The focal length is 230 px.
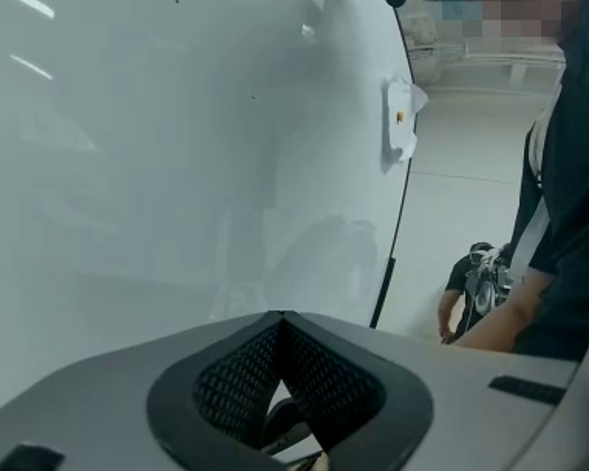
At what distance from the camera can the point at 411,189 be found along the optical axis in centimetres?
214.8

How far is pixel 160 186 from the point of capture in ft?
0.424

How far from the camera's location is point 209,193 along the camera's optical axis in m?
0.162

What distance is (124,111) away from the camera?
0.320ft

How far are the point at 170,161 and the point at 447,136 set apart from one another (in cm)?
266.4

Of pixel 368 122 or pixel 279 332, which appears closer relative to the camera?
pixel 279 332

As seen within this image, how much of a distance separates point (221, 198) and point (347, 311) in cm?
43.3

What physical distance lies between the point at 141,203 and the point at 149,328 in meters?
0.090

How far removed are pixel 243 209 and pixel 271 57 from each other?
0.461 feet

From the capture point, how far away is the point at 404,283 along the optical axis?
204.3 cm

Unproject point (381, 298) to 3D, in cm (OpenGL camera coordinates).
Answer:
(27.9, -21.0, -74.6)

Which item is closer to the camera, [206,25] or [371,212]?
[206,25]

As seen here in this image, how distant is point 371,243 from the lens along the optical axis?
53.7 cm

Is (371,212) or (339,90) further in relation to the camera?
(371,212)

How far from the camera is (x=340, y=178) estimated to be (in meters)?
0.335

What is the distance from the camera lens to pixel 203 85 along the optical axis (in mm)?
130

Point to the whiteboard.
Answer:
[62,108]

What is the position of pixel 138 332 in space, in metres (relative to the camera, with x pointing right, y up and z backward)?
(-0.105, -0.071, -0.141)
